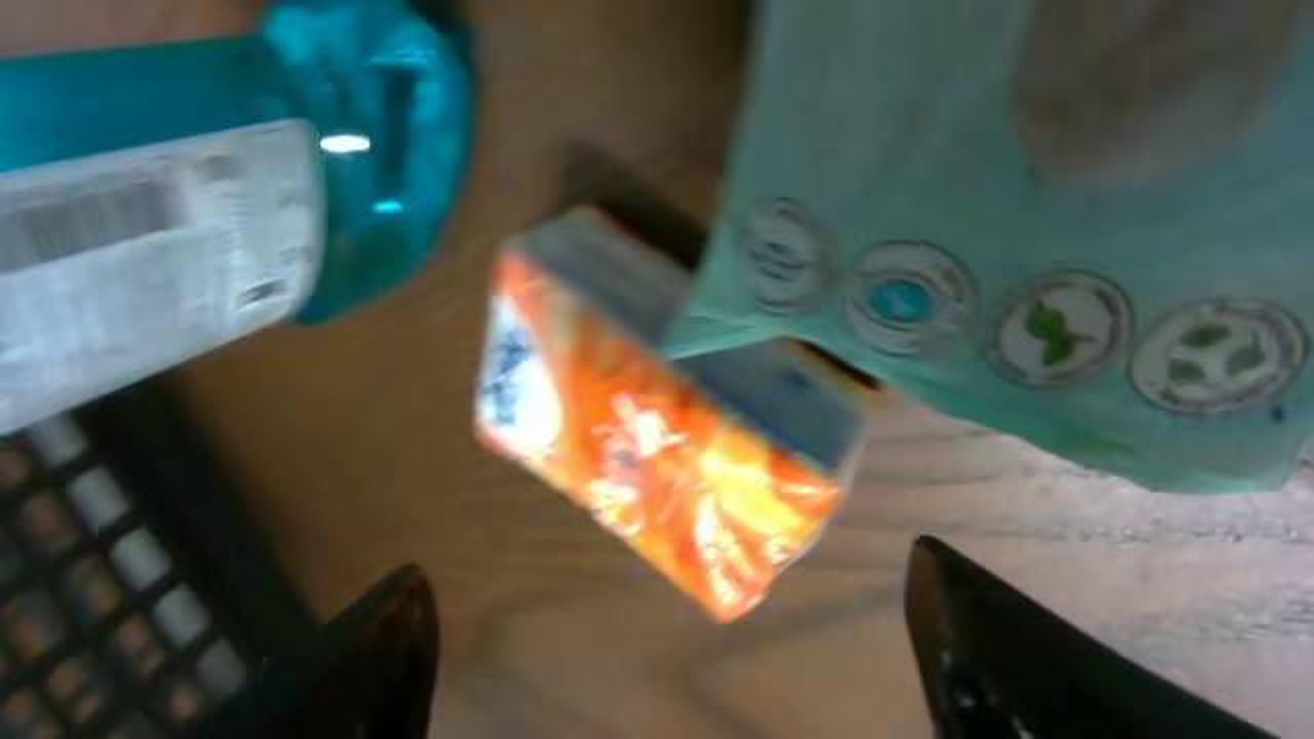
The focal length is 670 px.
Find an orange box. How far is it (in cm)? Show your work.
Location: (668, 430)
Edges: (490, 290), (824, 528)
Size in the image = √((824 - 490)² + (528 - 290)²) = 410 px
True size ≈ 7.4 cm
Depth = focal length · true size / size in the image = 670 · 7.4 / 410 = 12.1 cm
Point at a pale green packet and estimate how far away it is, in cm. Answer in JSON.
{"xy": [986, 206], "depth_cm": 6.6}
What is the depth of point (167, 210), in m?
0.104
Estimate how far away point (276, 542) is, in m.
0.376
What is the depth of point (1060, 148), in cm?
6.2
